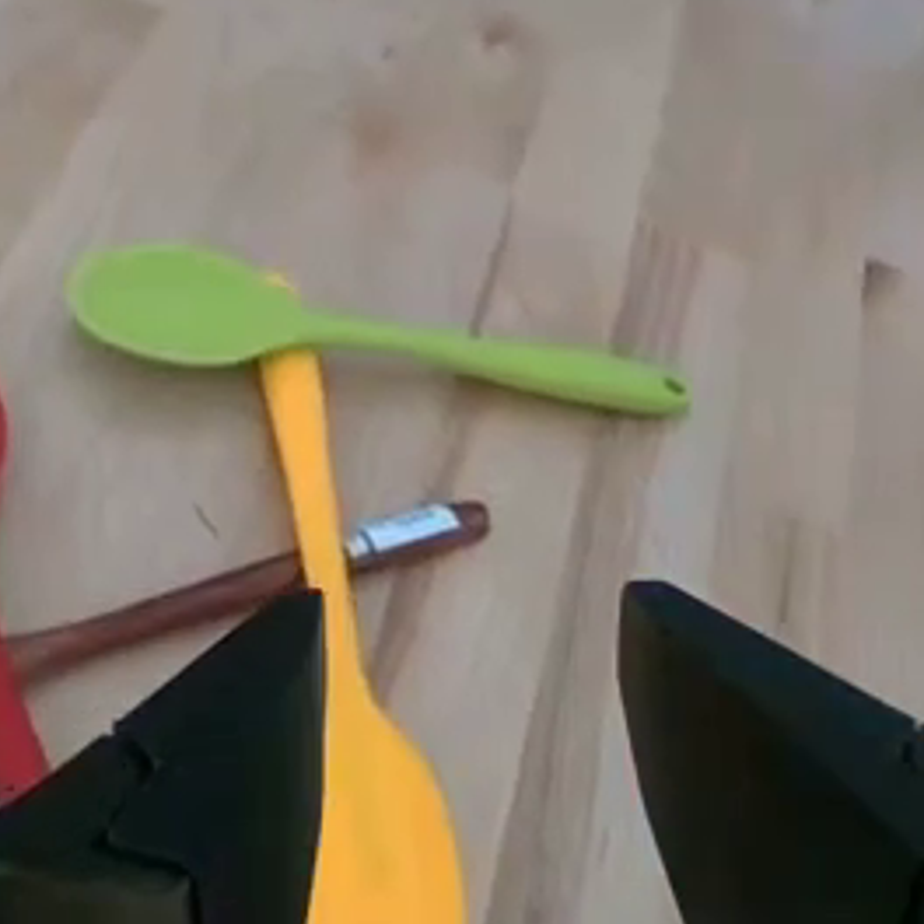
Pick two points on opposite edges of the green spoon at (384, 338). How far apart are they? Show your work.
Actual span ~ 19.5 cm
Edge pixels: (68, 286), (685, 389)
Span in the image = sqrt((685 - 68)**2 + (389 - 286)**2) = 626 px
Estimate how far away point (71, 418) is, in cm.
31.0
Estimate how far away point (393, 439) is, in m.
0.335
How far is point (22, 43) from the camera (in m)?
0.370
